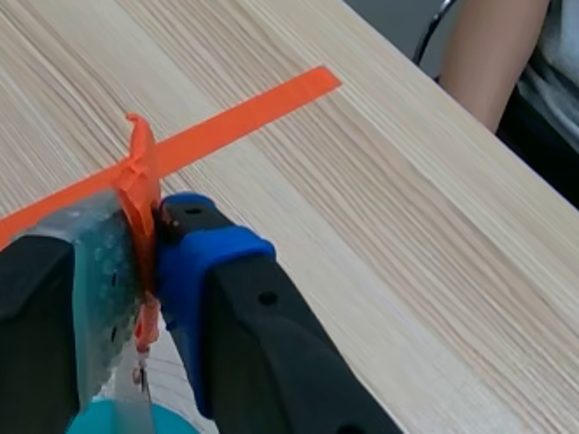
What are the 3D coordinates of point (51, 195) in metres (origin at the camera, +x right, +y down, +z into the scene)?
(-0.119, -0.011, 0.332)

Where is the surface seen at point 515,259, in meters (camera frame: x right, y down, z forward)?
(0.128, 0.024, 0.407)

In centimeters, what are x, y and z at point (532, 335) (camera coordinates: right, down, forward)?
(12.8, 6.3, 38.0)

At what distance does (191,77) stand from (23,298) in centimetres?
33.8

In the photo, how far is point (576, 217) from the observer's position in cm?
44.4

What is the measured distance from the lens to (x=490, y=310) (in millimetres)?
380

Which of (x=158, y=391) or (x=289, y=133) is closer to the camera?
(x=158, y=391)

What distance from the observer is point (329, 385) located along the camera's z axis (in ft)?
0.24

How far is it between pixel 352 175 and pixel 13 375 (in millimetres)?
332

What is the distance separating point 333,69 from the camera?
0.45 m

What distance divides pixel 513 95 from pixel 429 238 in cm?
36.8

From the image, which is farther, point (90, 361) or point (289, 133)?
point (289, 133)

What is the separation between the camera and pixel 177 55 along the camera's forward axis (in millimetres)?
415

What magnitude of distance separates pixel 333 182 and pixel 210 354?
297mm

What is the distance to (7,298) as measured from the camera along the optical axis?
84 millimetres

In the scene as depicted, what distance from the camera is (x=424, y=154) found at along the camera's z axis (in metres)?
0.43

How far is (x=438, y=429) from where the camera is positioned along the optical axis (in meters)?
0.33

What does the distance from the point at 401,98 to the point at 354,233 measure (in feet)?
0.40

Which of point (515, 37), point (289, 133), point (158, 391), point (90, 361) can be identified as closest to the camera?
point (90, 361)

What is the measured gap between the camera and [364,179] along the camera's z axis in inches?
15.96

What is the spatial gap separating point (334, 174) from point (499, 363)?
0.13 m

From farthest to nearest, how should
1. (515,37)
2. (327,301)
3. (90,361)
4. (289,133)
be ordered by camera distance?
(515,37) → (289,133) → (327,301) → (90,361)

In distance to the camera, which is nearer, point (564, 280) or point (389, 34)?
point (564, 280)
